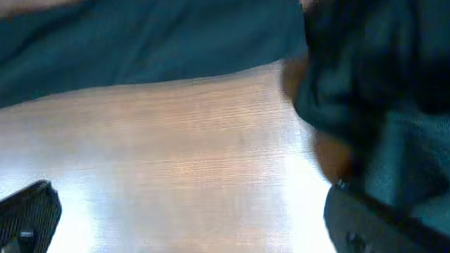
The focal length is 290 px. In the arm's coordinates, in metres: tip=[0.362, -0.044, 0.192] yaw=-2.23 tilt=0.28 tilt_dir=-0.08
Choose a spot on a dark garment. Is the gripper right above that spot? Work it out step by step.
Dark garment: pixel (388, 93)
Where the gripper would land: (223, 87)
Error right in the image ≈ 0.131 m
Error up in the image ≈ 0.008 m (measured in the arm's xy plane; from this camera angle, the point appears below the landing spot)
Image right, in the arm's axes = (cos(yaw), sin(yaw)) = (cos(-2.23), sin(-2.23)) = (-0.612, -0.790)
Image up, in the arm's axes = (-sin(yaw), cos(yaw)) = (0.790, -0.612)
Move = error right × image right + error up × image up = 0.131 × (-0.612, -0.790) + 0.008 × (0.790, -0.612) = (-0.074, -0.108) m
Goal = tip + move = (0.362, -0.044) + (-0.074, -0.108) = (0.288, -0.152) m
Distance to move = √((-0.074)² + (-0.108)²) = 0.131 m
Lined up (within 0.02 m)? 0.131 ≥ 0.02, so no
